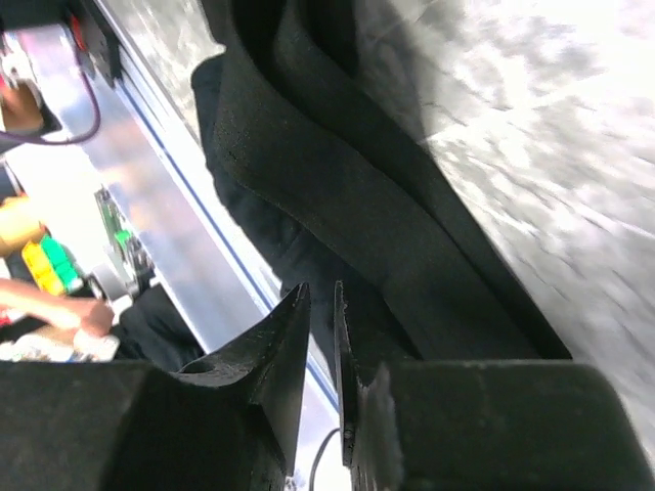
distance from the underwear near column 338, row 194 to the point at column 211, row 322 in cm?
50.9 centimetres
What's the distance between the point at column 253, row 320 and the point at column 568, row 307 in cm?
34.1 centimetres
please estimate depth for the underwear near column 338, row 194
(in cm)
15.1 centimetres
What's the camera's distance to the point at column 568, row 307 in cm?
13.7 centimetres
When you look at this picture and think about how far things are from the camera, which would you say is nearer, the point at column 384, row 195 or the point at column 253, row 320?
The point at column 384, row 195
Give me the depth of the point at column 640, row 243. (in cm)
11.1 centimetres
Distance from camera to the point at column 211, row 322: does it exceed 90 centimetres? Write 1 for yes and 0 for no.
0
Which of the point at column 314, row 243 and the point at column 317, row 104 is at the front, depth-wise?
The point at column 317, row 104
